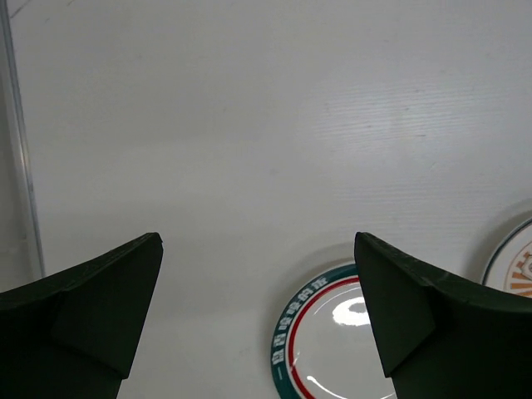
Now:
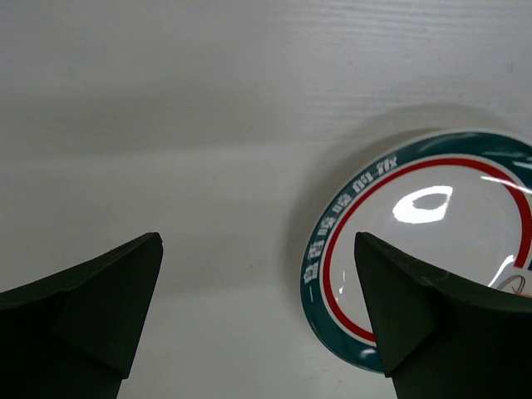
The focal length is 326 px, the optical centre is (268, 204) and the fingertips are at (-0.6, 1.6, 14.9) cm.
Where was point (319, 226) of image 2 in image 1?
[279, 323]
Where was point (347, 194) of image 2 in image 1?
[295, 302]
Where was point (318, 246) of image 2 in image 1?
[281, 337]
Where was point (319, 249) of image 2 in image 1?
[283, 340]
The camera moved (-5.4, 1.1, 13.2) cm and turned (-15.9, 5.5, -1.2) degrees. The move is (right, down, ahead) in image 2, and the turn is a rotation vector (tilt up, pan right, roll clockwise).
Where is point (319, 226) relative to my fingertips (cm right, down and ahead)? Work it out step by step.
Match in image 1: (279, 323)
Lens distortion: small
Corrected for the turn = (279, 323) rotated by (15.9, -5.5, 1.2) degrees = (246, 228)
Shift in x = 246 - 319 = -73 px
Pixels from centre = 246 - 268 = -22 px
Depth = (focal length * move right - pixels from centre * move ahead) / shift = (326 * (-5.4) - (-22) * 13.2) / (-73) = (-1760.4 - (-290.4)) / (-73) = -1470 / (-73) = 20.1 cm
Right of the camera = (x - centre x) * depth / focal length = (319 - 268) * 20.1 / 326 = 3.1 cm
Down from the camera = (y - centre y) * depth / focal length = (226 - 204) * 20.1 / 326 = 1.4 cm
Offset = (right, down, depth) - fingertips = (3.1, 1.4, 20.1) - (-0.6, 1.6, 14.9) = (3.7, -0.2, 5.2) cm
Between the fingers? no
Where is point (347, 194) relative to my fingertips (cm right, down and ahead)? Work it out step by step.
Match in image 1: (295, 302)
Lens distortion: small
Corrected for the turn = (295, 302) rotated by (15.9, -5.5, 1.2) degrees = (262, 209)
Shift in x = 262 - 347 = -85 px
Pixels from centre = 262 - 268 = -6 px
Depth = (focal length * move right - pixels from centre * move ahead) / shift = (326 * (-5.4) - (-6) * 13.2) / (-85) = (-1760.4 - (-79.2)) / (-85) = -1681.2 / (-85) = 19.8 cm
Right of the camera = (x - centre x) * depth / focal length = (347 - 268) * 19.8 / 326 = 4.8 cm
Down from the camera = (y - centre y) * depth / focal length = (194 - 204) * 19.8 / 326 = -0.6 cm
Offset = (right, down, depth) - fingertips = (4.8, -0.6, 19.8) - (-0.6, 1.6, 14.9) = (5.4, -2.2, 4.9) cm
Between the fingers? no
